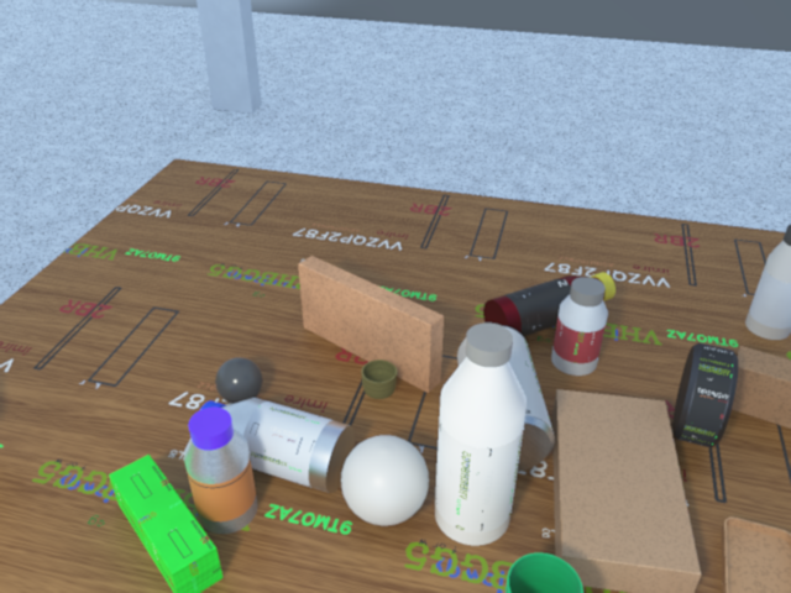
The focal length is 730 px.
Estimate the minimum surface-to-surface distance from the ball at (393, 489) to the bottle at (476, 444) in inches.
0.2
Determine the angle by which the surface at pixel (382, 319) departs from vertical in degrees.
0
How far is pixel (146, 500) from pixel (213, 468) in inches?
2.5
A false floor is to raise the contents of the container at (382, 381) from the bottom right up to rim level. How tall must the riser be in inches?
0.6
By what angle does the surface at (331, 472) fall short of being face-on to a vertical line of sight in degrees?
89
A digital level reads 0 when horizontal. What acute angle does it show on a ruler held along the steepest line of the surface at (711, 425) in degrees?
84
